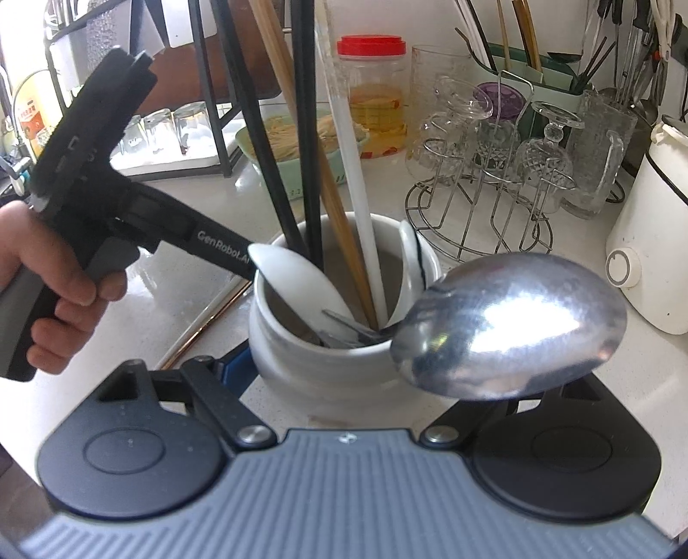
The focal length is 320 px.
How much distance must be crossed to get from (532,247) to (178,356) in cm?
34.6

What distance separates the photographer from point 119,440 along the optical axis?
0.043 m

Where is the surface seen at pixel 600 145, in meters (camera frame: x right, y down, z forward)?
(0.277, -0.134, 0.250)

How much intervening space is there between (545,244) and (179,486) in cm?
36.1

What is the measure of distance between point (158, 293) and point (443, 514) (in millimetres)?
303

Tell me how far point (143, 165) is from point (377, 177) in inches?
14.49

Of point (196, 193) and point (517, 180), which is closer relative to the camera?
point (517, 180)

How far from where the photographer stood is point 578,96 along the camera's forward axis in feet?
0.960

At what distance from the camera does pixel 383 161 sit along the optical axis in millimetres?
415

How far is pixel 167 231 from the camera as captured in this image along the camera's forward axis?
13.1 centimetres

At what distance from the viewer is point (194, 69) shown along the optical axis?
37.0 centimetres

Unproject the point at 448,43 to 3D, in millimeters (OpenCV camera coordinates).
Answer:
(147, -332, 370)

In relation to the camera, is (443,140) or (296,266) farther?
(443,140)

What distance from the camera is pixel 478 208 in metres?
0.337

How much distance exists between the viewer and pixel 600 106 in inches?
9.36

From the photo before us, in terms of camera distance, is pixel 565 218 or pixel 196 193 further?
pixel 196 193

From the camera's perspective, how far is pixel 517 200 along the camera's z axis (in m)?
0.339

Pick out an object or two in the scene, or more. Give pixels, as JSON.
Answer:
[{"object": "large steel spoon", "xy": [507, 327]}]
